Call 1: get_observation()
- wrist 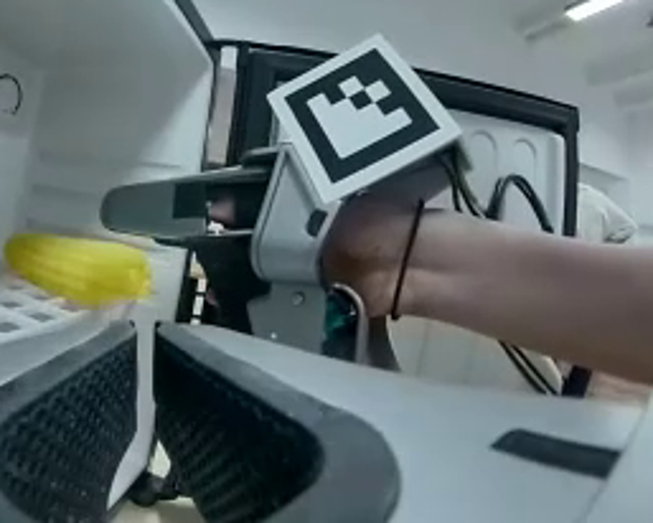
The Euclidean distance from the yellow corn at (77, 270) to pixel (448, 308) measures 24.2 cm.
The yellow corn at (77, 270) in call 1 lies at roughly 25.4 cm from the camera.
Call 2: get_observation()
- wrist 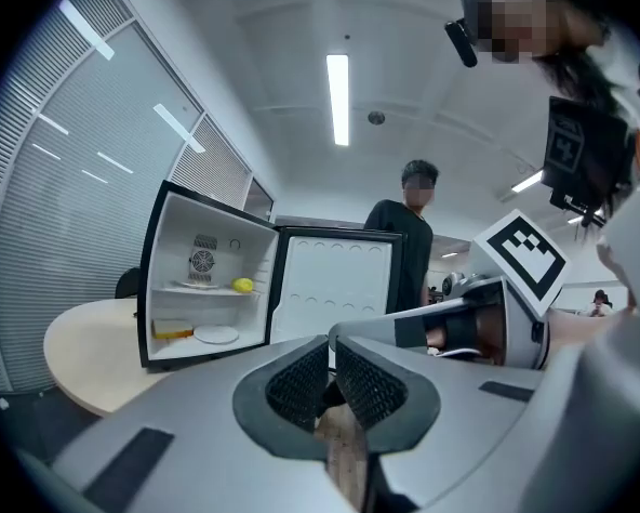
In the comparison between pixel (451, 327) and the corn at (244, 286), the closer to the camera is pixel (451, 327).
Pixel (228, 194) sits 183.9 cm from the camera.
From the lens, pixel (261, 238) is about 64.0 cm away.
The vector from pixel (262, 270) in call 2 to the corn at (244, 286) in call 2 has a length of 10.8 cm.
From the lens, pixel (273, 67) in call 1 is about 33.3 cm away.
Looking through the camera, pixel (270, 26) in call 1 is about 257.2 cm away.
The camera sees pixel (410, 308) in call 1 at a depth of 20.1 cm.
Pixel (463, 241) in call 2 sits 266.4 cm from the camera.
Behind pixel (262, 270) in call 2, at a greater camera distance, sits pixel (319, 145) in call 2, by 227.2 cm.
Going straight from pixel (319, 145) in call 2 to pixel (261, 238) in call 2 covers 310.7 cm.
